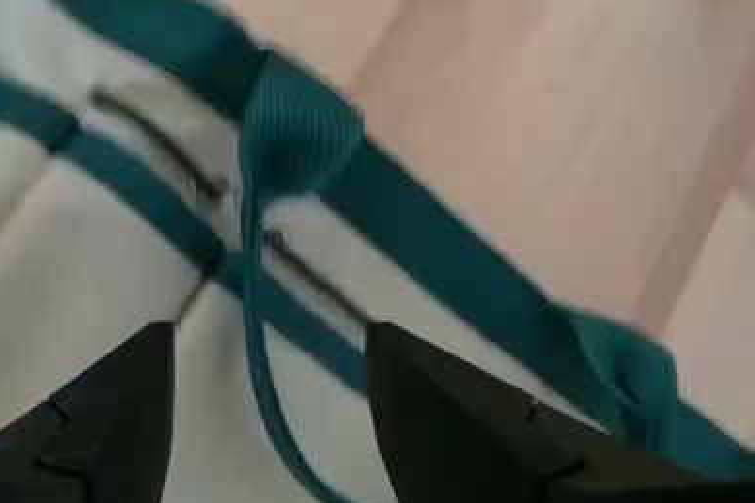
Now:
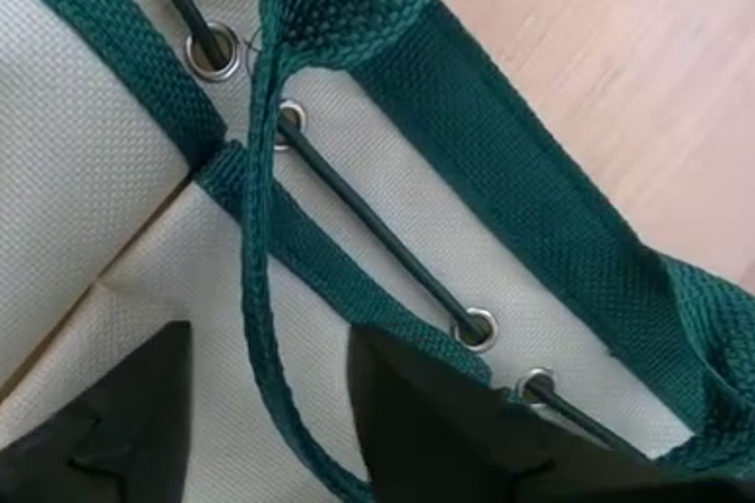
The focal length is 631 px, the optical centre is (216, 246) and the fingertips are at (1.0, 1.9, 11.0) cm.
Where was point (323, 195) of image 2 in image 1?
[304, 281]
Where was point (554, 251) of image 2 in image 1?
[484, 310]
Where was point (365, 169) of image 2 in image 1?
[335, 261]
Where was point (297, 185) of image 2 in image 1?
[284, 276]
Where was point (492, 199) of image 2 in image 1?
[432, 274]
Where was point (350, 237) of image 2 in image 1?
[327, 309]
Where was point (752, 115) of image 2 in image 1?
[608, 194]
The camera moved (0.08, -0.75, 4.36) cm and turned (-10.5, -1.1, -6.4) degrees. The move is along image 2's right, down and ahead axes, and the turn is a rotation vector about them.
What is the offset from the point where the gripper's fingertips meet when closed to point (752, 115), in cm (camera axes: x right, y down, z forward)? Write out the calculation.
In image 1: (608, 194)
Lens distortion: small
With the camera's turn undone = (608, 194) rotated by (10.5, 1.1, 6.4) degrees = (646, 121)
Parallax in x = 646 - 752 = -106 px
Pixels from centre = 646 - 216 = 430 px
Depth = (focal length * move right - pixels from centre * move ahead) / parallax = (631 * 0.08 - 430 * 4.36) / (-106) = (50.48 - 1874.8) / (-106) = -1824.32 / (-106) = 17.2 cm
Right of the camera ≈ 14.8 cm
Down from the camera ≈ -3.6 cm
Offset = (right, down, depth) - fingertips = (14.8, -3.6, 17.2) - (1.0, 1.9, 11.0) = (13.8, -5.5, 6.2) cm
If I closed now, would that point be between the fingertips? no
